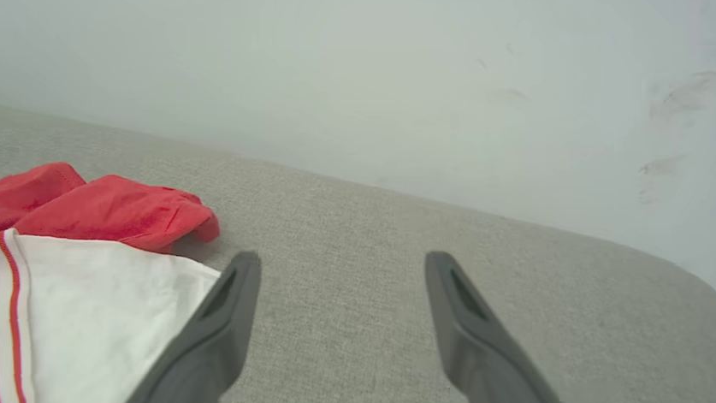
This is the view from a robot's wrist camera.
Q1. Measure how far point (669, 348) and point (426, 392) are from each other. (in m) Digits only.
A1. 0.204

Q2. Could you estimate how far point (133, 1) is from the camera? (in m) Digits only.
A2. 0.561

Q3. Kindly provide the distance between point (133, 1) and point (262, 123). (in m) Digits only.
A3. 0.229

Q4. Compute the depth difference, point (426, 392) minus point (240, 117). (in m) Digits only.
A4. -0.389

